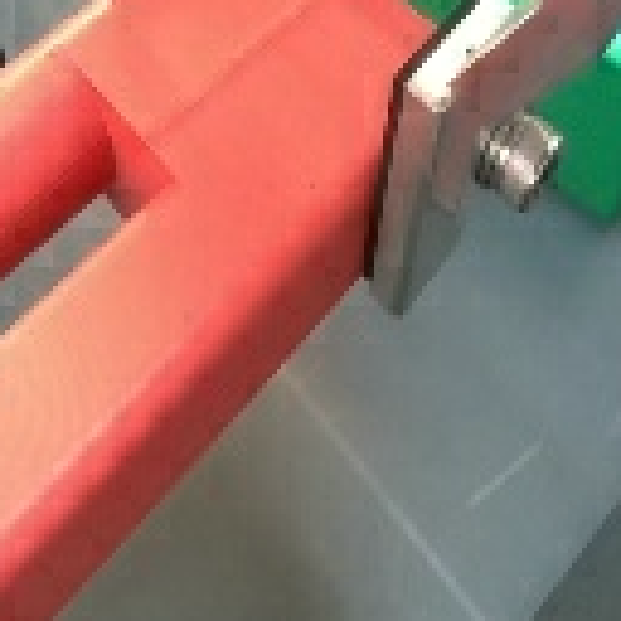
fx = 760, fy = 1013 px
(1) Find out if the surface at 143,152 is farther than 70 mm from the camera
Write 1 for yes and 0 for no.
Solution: 1
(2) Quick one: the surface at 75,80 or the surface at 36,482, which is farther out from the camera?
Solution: the surface at 75,80
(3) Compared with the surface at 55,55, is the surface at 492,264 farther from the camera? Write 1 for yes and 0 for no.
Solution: 1
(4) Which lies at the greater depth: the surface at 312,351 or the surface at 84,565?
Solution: the surface at 312,351
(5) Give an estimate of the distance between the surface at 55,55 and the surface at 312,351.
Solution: about 129 mm
